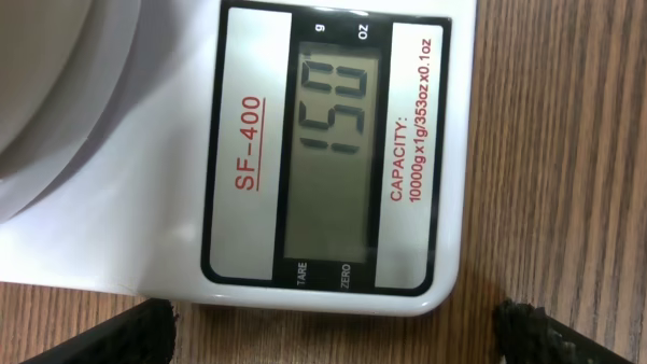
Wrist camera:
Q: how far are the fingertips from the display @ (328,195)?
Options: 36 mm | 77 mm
36 mm
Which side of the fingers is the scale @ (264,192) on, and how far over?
Left: 18 mm
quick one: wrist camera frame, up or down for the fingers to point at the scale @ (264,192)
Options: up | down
up
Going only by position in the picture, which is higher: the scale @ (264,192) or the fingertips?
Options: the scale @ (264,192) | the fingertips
the scale @ (264,192)
